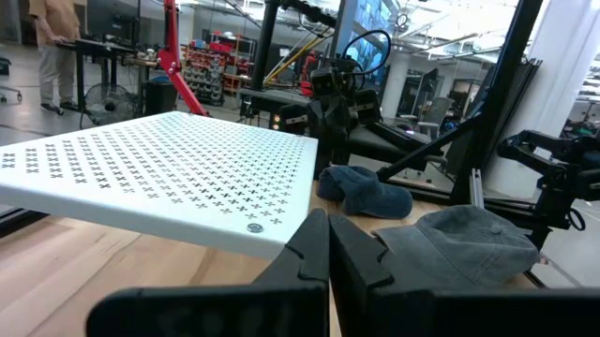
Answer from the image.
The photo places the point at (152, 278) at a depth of 0.300 meters.
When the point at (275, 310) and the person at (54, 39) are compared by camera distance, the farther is the person at (54, 39).
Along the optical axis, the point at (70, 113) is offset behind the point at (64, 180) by 2.827 meters.
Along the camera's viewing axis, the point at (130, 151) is 0.261 meters out.
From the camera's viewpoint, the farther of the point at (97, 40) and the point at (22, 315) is the point at (97, 40).
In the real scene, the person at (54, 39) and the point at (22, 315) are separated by 3.508 meters, point to point.
